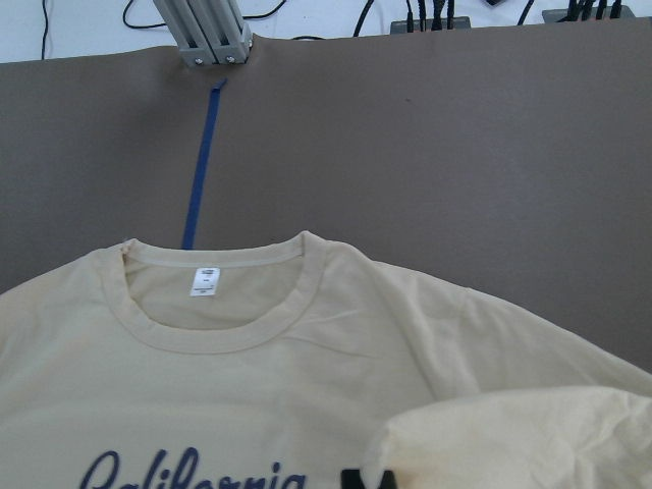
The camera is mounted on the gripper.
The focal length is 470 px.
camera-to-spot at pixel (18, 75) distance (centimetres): 51.1
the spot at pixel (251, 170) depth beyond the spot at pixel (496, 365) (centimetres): 9.6
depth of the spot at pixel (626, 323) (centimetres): 32.0
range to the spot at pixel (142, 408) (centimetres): 34.6
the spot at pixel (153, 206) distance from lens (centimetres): 41.7
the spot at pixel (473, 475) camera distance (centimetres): 20.3
